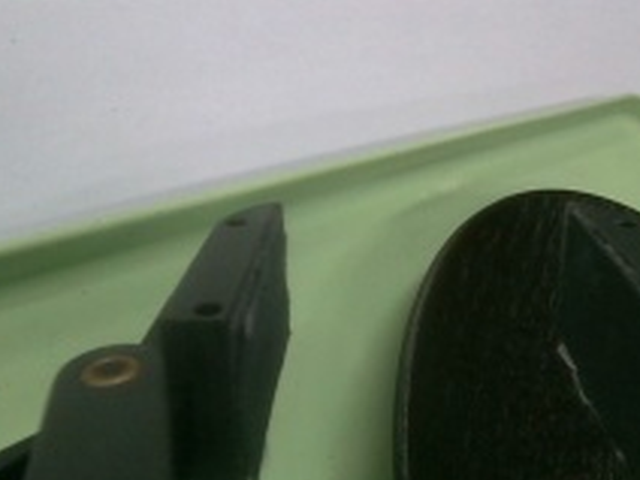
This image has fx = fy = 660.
1. Estimate the distance between the camera and the tray at pixel (25, 306). Round it. Spell it out.
Thirteen centimetres
2. How do the disc at pixel (505, 381) and the surface at (626, 339) compare, which is closer to the camera?
The surface at (626, 339)
3. I want to know how far the surface at (49, 37) is from the tray at pixel (25, 306). Round it. Spell it out.
Eight centimetres
4. Give the depth of the surface at (73, 155) relative to the camera. Round it. Spell it out.
Sixteen centimetres
5. how far between the surface at (218, 80) and the disc at pixel (505, 381)
Round it. Spell it out.
Twelve centimetres
6. Any idea how far the surface at (246, 119) is from the surface at (73, 155)? Round it. Spell it out.
Five centimetres
7. What's the length of the vector from the surface at (369, 285) to the surface at (626, 339)? Round it. Spell it out.
Ten centimetres
8. The surface at (629, 433) is it farther from camera than the surface at (369, 285)?
No
